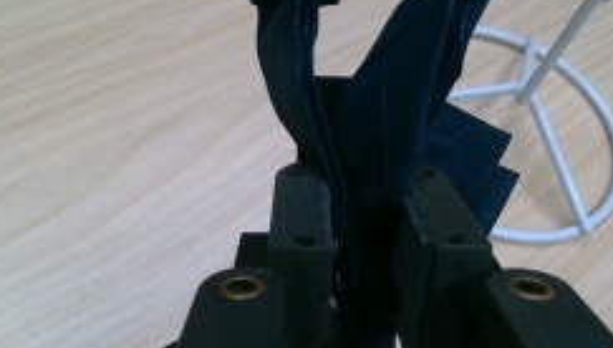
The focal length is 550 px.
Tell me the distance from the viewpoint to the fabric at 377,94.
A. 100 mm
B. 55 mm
A.
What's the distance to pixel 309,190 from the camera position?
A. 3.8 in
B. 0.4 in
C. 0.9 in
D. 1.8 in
A.
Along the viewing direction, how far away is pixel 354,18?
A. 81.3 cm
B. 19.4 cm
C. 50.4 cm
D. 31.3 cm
D.
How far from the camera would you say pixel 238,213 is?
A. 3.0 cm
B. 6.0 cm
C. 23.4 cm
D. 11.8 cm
C.
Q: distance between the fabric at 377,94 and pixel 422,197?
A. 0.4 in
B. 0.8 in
B.
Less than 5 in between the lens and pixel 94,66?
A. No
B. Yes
A.
